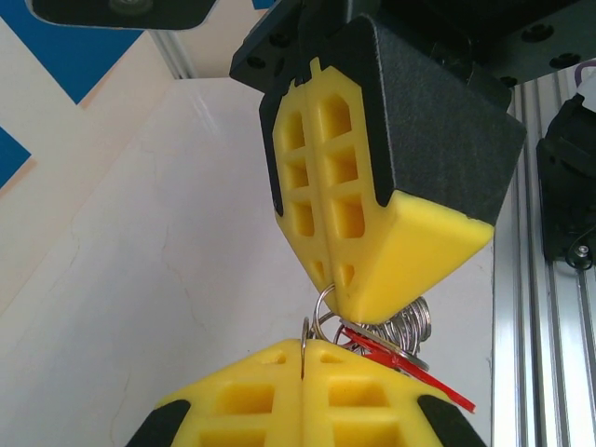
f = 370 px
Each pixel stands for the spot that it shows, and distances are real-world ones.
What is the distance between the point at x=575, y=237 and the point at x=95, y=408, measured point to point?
About 621 mm
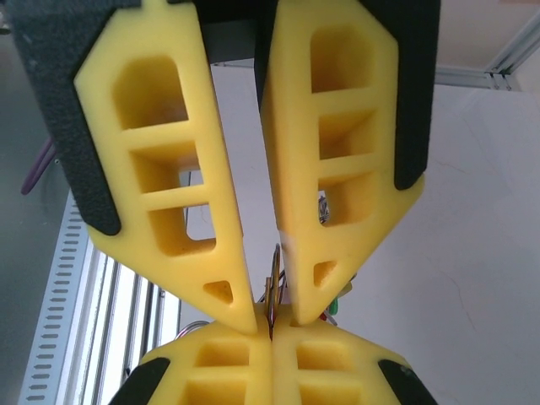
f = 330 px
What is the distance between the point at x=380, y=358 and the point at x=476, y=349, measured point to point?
About 522 mm
